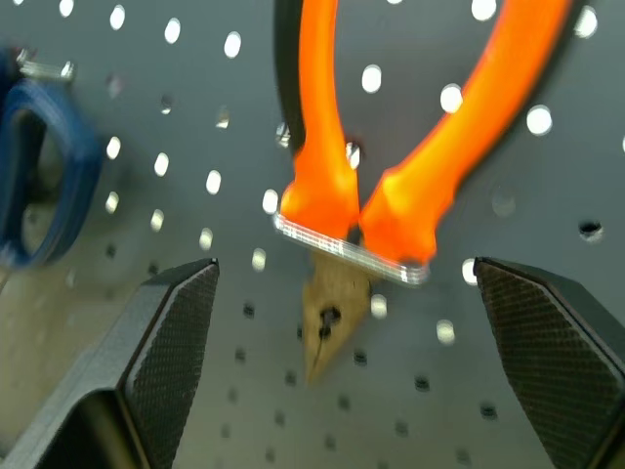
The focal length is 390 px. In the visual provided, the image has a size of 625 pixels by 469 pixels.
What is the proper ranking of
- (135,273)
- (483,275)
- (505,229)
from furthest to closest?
1. (135,273)
2. (505,229)
3. (483,275)

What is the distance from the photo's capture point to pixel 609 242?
0.377 ft

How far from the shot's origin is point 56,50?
6.23 inches

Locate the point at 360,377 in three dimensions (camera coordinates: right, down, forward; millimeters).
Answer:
(19, 54, 148)

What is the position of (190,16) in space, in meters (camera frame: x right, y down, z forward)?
(-0.043, -0.079, 0.135)

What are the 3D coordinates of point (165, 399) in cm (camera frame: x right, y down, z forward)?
(-2.6, 2.9, 6.9)

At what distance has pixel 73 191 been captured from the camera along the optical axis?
0.461ft

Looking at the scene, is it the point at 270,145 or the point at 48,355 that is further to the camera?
the point at 48,355

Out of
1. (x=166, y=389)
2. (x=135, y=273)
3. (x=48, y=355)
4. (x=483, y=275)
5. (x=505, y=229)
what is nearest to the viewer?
(x=166, y=389)

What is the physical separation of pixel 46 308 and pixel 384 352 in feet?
0.593

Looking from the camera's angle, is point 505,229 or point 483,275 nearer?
point 483,275

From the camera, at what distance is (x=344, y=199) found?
10.7 centimetres

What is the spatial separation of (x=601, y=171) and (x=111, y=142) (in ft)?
0.573

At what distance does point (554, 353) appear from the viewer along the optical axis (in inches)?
2.80

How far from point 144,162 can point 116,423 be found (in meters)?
0.119

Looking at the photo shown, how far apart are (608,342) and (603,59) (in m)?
0.084

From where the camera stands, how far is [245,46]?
0.431 ft

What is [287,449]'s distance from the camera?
6.75 inches

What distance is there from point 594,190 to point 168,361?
0.123 m

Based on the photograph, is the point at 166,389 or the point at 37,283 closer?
the point at 166,389

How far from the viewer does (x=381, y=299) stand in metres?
0.136

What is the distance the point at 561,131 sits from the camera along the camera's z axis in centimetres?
11.0

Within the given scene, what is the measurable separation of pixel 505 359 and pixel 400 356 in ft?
0.179
